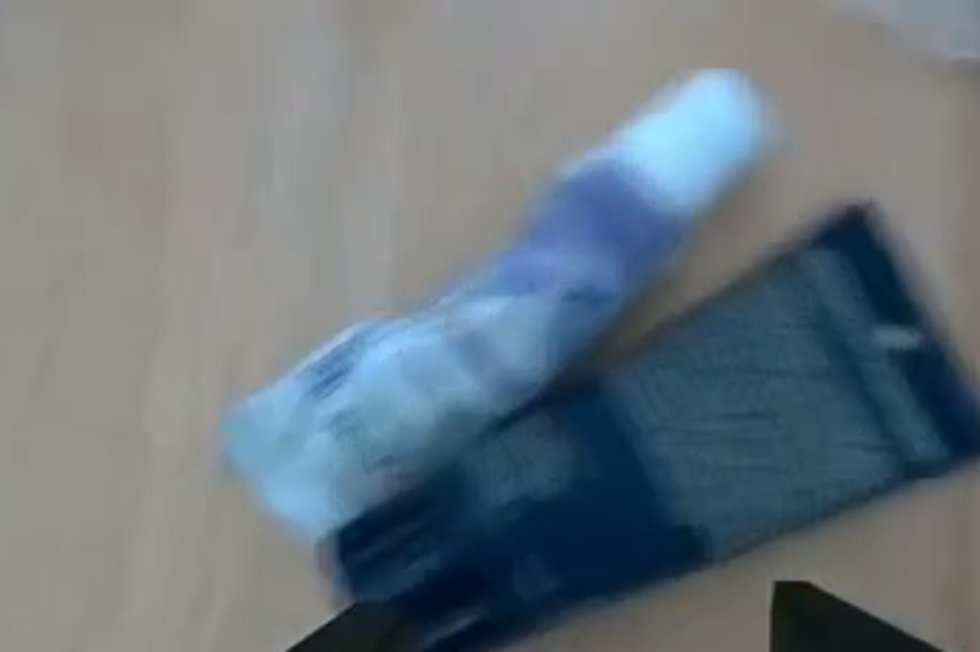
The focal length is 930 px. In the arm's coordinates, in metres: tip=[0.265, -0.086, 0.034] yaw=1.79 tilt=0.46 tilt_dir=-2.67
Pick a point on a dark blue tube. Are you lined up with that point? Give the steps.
Dark blue tube: pixel (679, 445)
Going straight down, the gripper lands at: (593, 601)
Offset right in the image ~ 0.013 m
Offset up in the image ~ 0.023 m
Image right, in the arm's axes = (cos(yaw), sin(yaw)) = (cos(1.79), sin(1.79)) = (-0.217, 0.976)
Image up, in the arm's axes = (-sin(yaw), cos(yaw)) = (-0.976, -0.217)
Move = offset right * image right + offset up * image up = 0.013 * (-0.217, 0.976) + 0.023 * (-0.976, -0.217) = (-0.025, 0.008) m
Target = tip + move = (0.265, -0.086) + (-0.025, 0.008) = (0.240, -0.078) m
Distance to move = sqrt((-0.025)**2 + 0.008**2) = 0.026 m
Lined up (within 0.02 m)? 0.026 >= 0.02, so no
